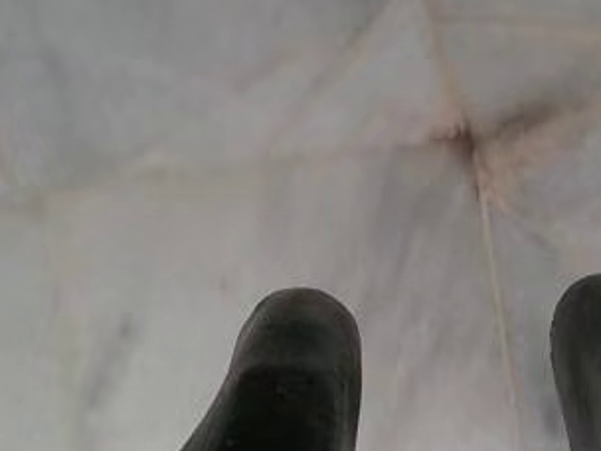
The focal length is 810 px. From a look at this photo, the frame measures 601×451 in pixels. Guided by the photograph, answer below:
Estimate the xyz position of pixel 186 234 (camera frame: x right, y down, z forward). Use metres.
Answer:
(-0.093, 0.009, 0.679)

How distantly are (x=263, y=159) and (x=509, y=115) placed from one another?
0.664ft

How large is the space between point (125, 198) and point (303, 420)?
63.9 cm

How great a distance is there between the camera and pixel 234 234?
0.67 meters

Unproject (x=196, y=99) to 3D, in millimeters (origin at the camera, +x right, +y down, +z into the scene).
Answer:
(-84, -102, 684)

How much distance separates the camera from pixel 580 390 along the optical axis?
0.08 metres

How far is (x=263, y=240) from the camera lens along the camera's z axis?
666mm

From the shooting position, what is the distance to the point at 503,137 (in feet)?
2.08

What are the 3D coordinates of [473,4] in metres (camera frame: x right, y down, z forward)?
(0.140, -0.178, 0.646)

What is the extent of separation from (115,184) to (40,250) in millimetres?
85

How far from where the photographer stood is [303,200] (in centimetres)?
66.1

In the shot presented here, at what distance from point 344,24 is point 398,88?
68mm

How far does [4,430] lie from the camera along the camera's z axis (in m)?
0.70

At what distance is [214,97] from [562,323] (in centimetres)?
60.6

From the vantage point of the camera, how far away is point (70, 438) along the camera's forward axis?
2.268 ft

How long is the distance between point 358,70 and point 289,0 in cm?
8.2

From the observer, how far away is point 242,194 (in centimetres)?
67.2

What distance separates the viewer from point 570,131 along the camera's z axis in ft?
2.04
